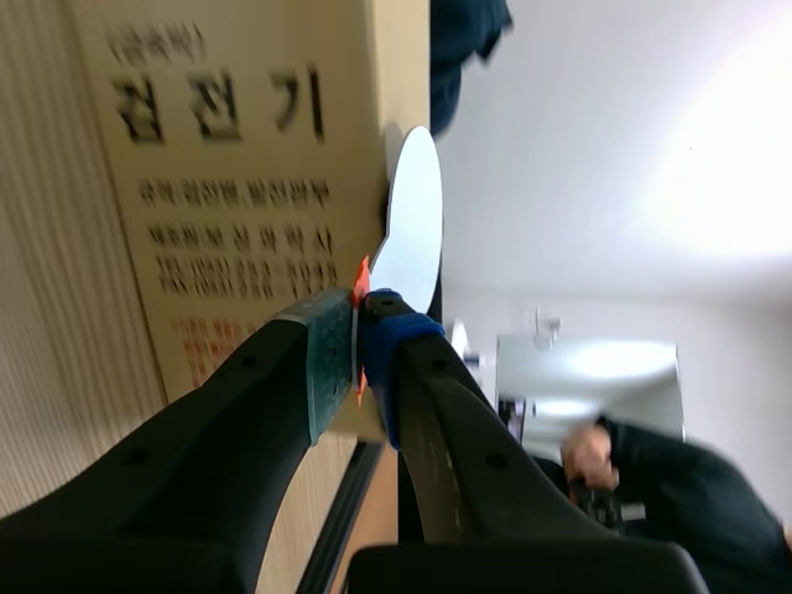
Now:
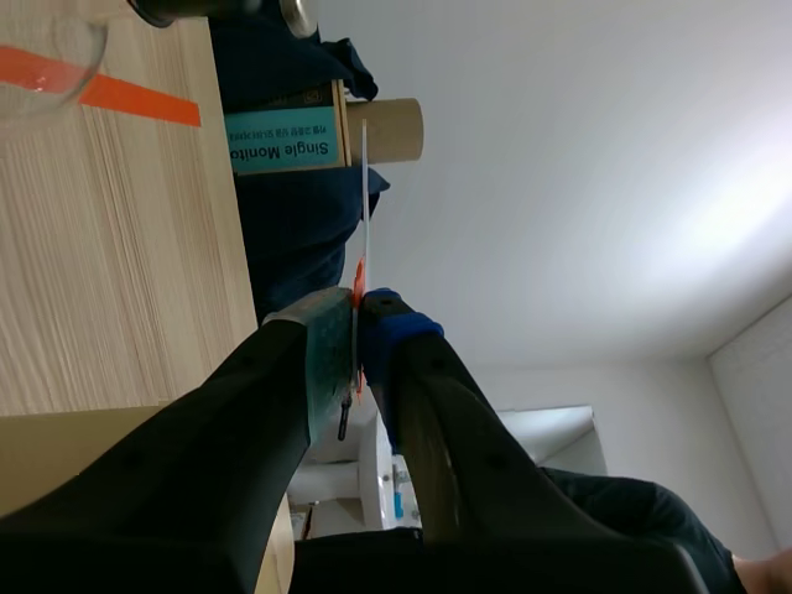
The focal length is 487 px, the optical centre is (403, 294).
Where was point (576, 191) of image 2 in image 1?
[707, 89]
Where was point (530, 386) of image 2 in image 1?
[614, 321]
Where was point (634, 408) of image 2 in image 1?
[725, 358]
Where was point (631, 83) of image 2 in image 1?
out of view
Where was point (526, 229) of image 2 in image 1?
[641, 134]
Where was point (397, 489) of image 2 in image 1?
hidden
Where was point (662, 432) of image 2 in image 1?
[754, 386]
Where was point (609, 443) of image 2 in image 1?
[691, 389]
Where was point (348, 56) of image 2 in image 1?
out of view
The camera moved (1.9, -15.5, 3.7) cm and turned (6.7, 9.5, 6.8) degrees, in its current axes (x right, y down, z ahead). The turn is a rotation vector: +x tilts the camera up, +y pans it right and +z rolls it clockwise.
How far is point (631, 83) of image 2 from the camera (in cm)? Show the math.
Same point in image 1: out of view, so can't triangulate
Depth by eye ≈ 102.1 cm
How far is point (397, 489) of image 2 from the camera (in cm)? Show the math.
Same point in image 1: hidden, so can't triangulate
Depth by eye ≈ 242.9 cm
